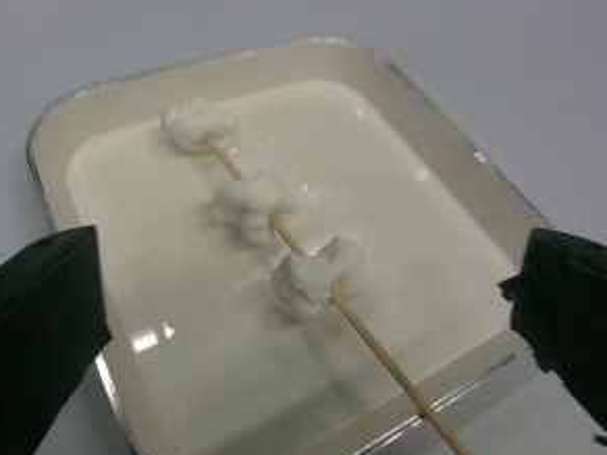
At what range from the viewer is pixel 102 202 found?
15.4 cm

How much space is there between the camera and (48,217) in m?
0.129

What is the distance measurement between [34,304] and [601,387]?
89mm

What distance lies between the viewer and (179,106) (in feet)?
0.551

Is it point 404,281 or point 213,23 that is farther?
point 213,23

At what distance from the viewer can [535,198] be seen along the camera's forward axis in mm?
196

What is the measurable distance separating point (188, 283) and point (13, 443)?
84 millimetres

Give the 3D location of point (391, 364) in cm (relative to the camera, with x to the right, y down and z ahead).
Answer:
(2.5, 4.0, 13.2)

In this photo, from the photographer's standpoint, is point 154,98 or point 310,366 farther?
point 154,98

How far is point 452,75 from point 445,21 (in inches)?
1.96

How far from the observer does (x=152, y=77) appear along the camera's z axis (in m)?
0.171

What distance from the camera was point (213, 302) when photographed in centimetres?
14.2

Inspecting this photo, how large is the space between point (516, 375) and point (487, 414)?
18mm

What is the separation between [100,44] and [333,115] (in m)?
0.113

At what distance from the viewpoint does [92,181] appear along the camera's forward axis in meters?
0.158

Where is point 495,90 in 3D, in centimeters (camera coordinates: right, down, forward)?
(9.6, -6.9, 23.4)

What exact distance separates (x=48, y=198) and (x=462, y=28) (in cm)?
23.6

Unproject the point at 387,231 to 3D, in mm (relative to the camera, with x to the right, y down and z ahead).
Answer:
(31, 2, 170)

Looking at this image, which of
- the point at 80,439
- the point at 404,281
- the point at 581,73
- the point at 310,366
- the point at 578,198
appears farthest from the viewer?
the point at 581,73

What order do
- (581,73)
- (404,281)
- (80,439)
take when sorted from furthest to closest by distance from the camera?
(581,73), (404,281), (80,439)

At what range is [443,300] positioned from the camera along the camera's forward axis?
158 millimetres

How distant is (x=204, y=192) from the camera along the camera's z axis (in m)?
0.165
